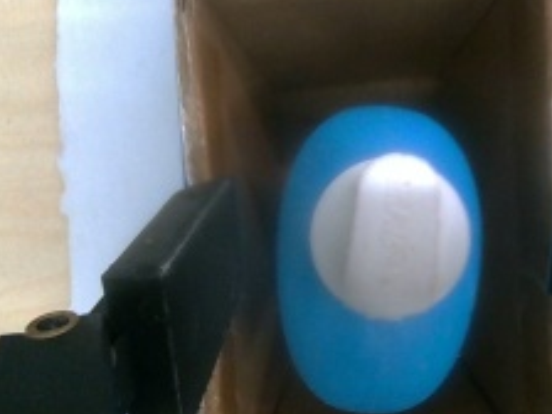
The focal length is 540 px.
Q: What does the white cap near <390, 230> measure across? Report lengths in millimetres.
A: 32 mm.
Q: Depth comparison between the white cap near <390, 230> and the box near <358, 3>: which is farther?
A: The box.
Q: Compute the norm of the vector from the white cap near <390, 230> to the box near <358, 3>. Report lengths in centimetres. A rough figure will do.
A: 9 cm.
